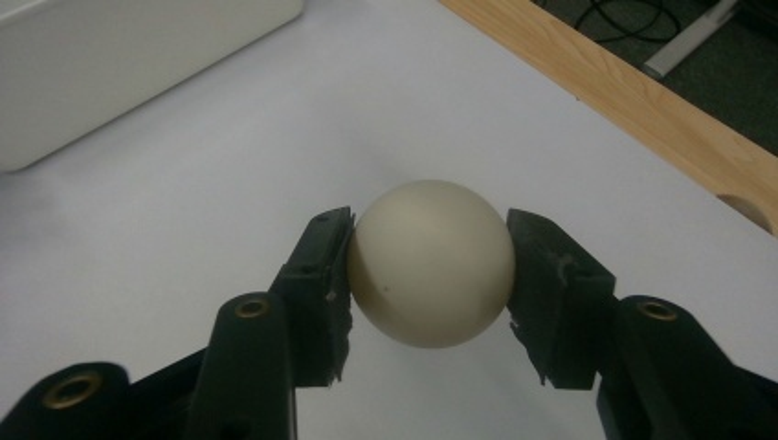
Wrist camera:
Prompt: Grasp planning: width of the white ball? I need it in mm. No need to be exact. Say it as you would aloud.
Response: Thirty-eight millimetres

Prompt: Camera distance of the white ball? I need it in mm. No need to be exact. Say it as you would aloud.
Response: Eighty-five millimetres

